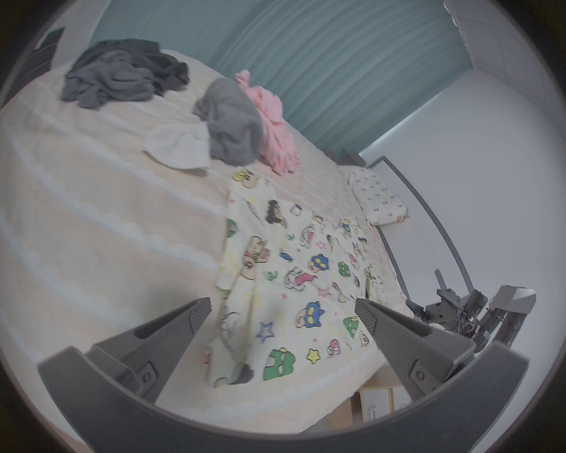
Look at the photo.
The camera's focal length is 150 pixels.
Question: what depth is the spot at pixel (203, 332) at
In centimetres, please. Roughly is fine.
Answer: 12 cm

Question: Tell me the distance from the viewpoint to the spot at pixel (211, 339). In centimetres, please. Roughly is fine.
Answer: 12 cm

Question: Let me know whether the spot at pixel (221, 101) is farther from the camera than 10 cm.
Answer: yes

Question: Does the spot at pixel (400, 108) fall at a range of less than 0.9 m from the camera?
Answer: no

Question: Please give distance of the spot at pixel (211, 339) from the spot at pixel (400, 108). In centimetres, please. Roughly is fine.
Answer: 217 cm

